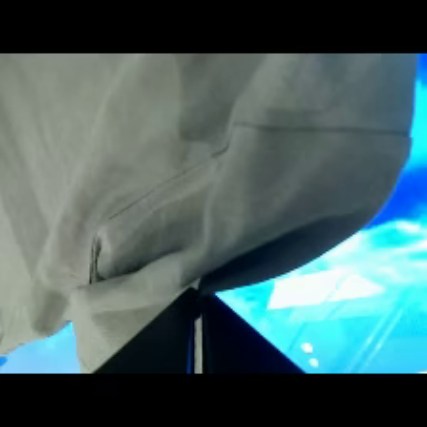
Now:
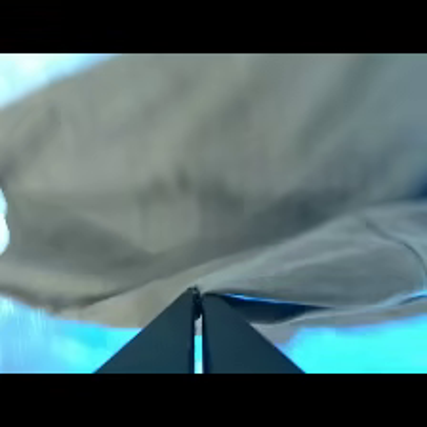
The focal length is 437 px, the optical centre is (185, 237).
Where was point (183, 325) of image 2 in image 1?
on the gripper
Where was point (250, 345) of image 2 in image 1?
on the gripper
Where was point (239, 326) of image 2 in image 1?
on the gripper
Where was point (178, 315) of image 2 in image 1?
on the gripper
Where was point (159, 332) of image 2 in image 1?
on the gripper
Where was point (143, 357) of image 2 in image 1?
on the gripper
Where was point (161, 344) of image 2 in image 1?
on the gripper
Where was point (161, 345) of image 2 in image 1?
on the gripper
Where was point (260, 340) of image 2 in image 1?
on the gripper
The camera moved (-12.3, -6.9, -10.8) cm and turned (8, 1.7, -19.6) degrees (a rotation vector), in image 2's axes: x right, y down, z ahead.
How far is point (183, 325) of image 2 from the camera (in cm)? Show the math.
Same point in image 1: it moves with the camera, so can't triangulate
Depth ≈ 12.9 cm
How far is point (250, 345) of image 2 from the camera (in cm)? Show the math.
Same point in image 1: it moves with the camera, so can't triangulate
Depth ≈ 11.5 cm
